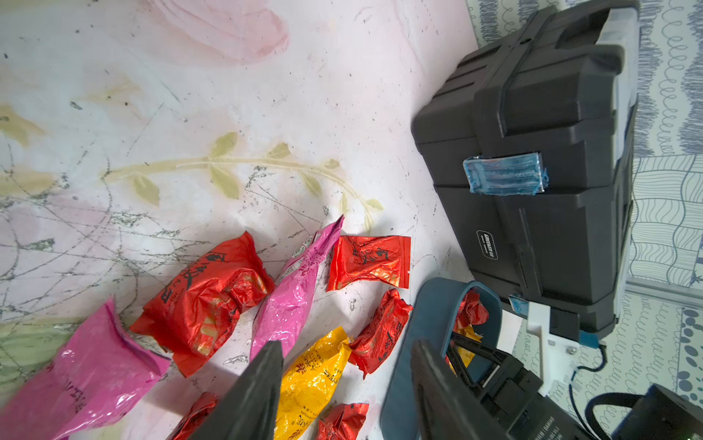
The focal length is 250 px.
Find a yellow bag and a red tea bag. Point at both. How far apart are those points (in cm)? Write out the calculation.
Yellow bag: pixel (311, 378), depth ≈ 22.4 cm
Red tea bag: pixel (372, 259), depth ≈ 27.4 cm
Offset across the image ≈ 11.1 cm
Depth offset = 27.4 − 22.4 = 5.0 cm
Total distance = √(offset across the image² + depth offset²) = √(11.1² + 5.0²) = 12.2 cm
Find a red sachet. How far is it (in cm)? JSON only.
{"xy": [372, 347], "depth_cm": 26.8}
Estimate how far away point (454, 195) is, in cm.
34.6
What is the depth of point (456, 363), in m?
0.307
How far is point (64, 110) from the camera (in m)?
0.142
